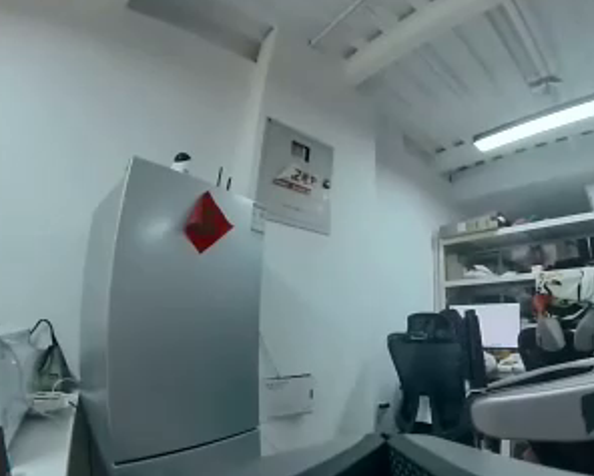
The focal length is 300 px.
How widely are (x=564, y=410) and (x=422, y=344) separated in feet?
5.236

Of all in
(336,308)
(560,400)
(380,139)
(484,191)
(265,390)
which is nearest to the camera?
(560,400)

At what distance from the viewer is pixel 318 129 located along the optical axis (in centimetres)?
193.1

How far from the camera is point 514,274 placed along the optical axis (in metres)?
2.151

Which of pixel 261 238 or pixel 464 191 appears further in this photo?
pixel 464 191

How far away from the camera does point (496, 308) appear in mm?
1998

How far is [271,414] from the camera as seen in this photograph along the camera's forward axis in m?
1.371

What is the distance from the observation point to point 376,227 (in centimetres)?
239.4

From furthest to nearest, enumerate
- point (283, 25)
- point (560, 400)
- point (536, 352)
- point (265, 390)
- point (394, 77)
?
point (394, 77) > point (283, 25) > point (265, 390) > point (536, 352) > point (560, 400)

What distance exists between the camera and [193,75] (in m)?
1.783

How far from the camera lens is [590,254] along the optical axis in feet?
6.799

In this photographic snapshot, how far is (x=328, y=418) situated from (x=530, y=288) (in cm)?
215.0

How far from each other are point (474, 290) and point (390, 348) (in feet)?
4.800

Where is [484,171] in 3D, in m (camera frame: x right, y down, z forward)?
(2.132, -0.863, 3.112)

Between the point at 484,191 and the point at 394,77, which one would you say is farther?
the point at 484,191

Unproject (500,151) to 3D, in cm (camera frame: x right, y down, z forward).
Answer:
(217.6, -105.9, 286.1)

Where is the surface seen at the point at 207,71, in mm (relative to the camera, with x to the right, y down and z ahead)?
(-573, -1008, 1837)

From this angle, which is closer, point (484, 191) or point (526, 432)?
point (526, 432)

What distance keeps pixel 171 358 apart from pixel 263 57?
1848 mm

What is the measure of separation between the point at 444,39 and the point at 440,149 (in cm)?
149.9

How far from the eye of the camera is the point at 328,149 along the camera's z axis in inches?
76.39

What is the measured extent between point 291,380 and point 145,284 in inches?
36.71

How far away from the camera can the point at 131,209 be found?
0.867 meters
